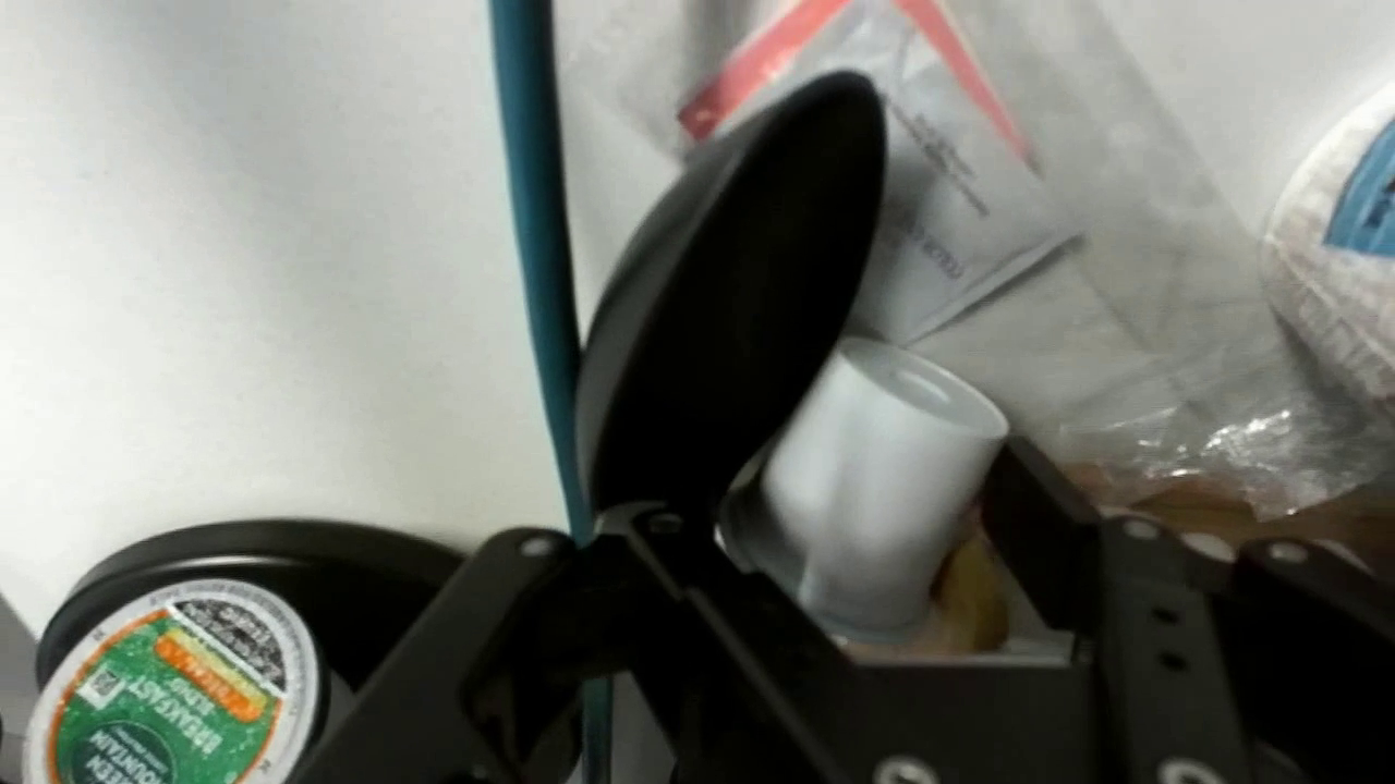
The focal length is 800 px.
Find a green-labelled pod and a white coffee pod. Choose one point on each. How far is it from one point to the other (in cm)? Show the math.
Green-labelled pod: pixel (165, 708), depth ≈ 14.9 cm
White coffee pod: pixel (888, 480), depth ≈ 14.6 cm
Offset across the image ≈ 14.1 cm
Depth offset = 14.9 − 14.6 = 0.3 cm
Straight-line distance = √(offset across the image² + depth offset²) = √(14.1² + 0.3²) = 14.1 cm
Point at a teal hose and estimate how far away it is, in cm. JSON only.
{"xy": [534, 219], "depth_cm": 13.6}
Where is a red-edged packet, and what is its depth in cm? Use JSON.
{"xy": [937, 207], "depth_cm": 15.2}
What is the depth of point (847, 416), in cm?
14.6
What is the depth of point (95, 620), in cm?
19.5
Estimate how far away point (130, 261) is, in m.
0.159
